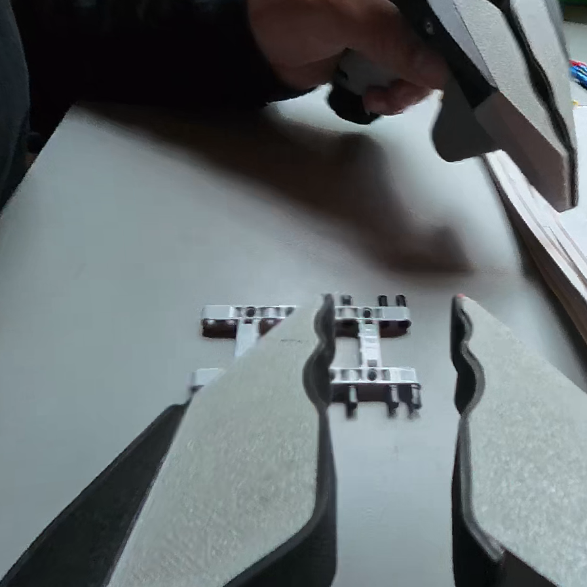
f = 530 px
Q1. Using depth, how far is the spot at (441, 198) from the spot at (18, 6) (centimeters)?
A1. 25.1 cm

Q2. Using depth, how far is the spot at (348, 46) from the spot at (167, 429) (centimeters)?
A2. 22.9 cm

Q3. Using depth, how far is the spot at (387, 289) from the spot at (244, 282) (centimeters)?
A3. 6.5 cm

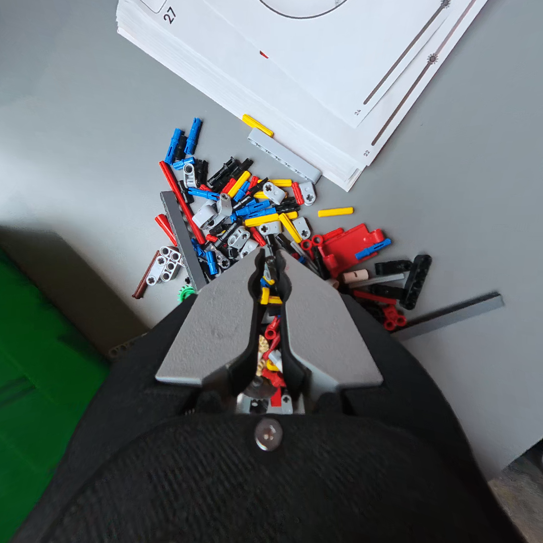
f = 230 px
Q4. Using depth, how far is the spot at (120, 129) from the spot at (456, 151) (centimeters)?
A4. 23.2 cm

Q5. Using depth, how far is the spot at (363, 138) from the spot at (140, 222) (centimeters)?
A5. 16.7 cm

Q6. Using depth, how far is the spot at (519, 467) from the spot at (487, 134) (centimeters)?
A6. 128.8 cm

